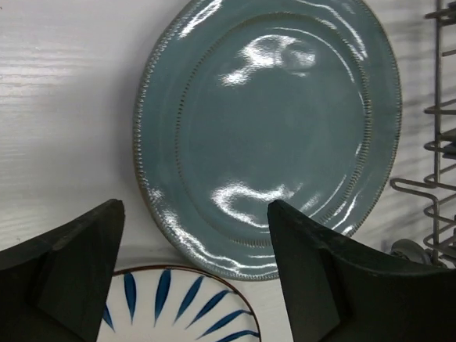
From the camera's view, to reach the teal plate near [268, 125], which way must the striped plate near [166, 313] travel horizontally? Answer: right
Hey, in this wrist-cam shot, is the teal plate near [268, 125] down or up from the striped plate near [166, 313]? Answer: up
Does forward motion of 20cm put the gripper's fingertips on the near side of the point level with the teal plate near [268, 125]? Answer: no
